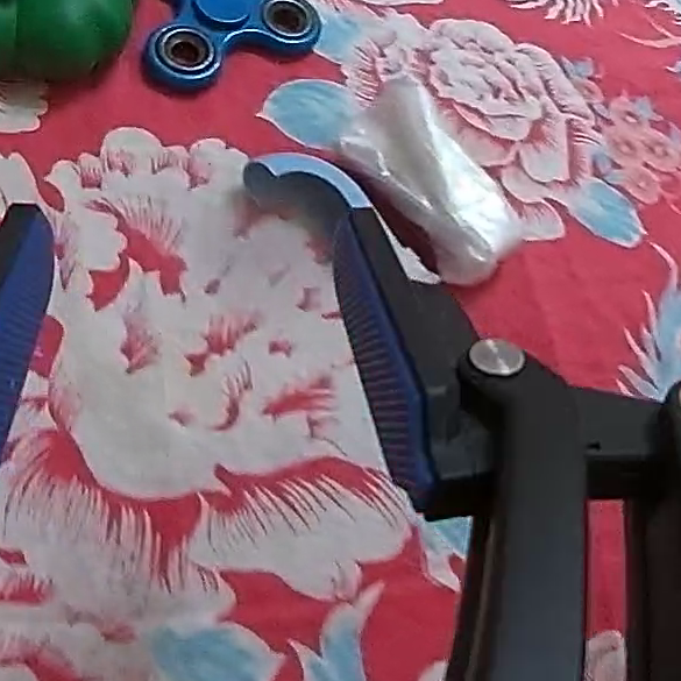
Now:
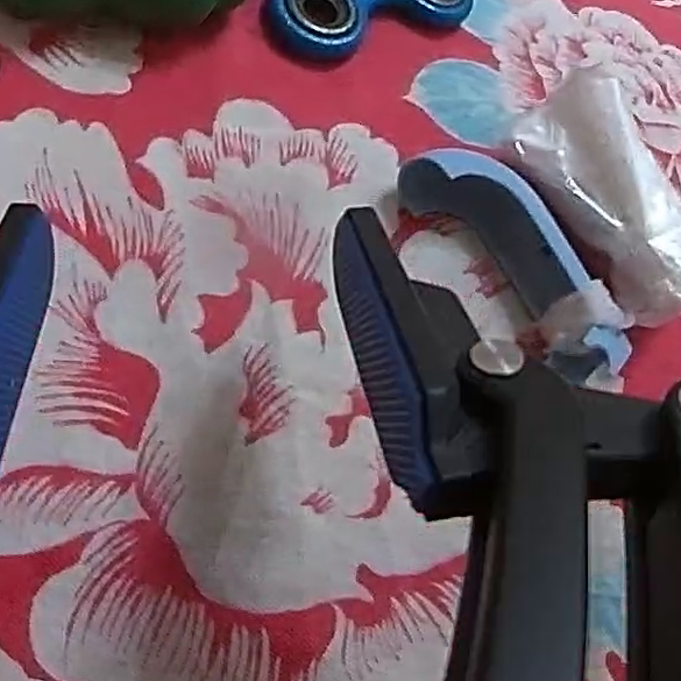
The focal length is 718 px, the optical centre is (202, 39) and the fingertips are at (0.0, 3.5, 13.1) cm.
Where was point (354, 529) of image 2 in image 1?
[211, 437]
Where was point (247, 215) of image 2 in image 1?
[126, 212]
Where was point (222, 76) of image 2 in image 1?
[108, 110]
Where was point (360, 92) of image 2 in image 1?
[218, 113]
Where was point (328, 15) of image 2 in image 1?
[192, 56]
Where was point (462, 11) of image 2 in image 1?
[311, 39]
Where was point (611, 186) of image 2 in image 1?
[419, 173]
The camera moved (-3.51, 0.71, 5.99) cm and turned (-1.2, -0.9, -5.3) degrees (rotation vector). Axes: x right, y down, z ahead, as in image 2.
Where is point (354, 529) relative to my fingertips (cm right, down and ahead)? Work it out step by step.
In image 1: (211, 437)
Lens distortion: too large to triangulate
Estimated depth ≈ 11.7 cm
Right of the camera ≈ 3.0 cm
Down from the camera ≈ 9.8 cm
From the fingertips = (right, down, depth) − fingertips = (3.0, 9.8, 11.7) − (0.0, 3.5, 13.1) = (3.0, 6.3, -1.4) cm
Is that point where the fingertips would close? no
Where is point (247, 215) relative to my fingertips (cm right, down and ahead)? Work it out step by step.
In image 1: (126, 212)
Lens distortion: small
Corrected for the turn = (126, 212) rotated by (1.2, 0.9, 5.3) degrees = (123, 189)
Parallax in x = 123 − 247 = -124 px
Pixels from centre = 123 − 202 = -79 px
Depth = (focal length × move right − pixels from centre × move ahead) / parallax = (718 × (-3.51) − (-79) × 5.99) / (-124) = (-2520.18 − (-473.21)) / (-124) = -2046.97 / (-124) = 16.5 cm
Right of the camera = (x − centre x) × depth / focal length = (247 − 202) × 16.5 / 718 = 1.0 cm
Down from the camera = (y − centre y) × depth / focal length = (215 − 39) × 16.5 / 718 = 4.0 cm
From the fingertips = (right, down, depth) − fingertips = (1.0, 4.0, 16.5) − (0.0, 3.5, 13.1) = (1.0, 0.5, 3.4) cm
Is that point where the fingertips would close? no
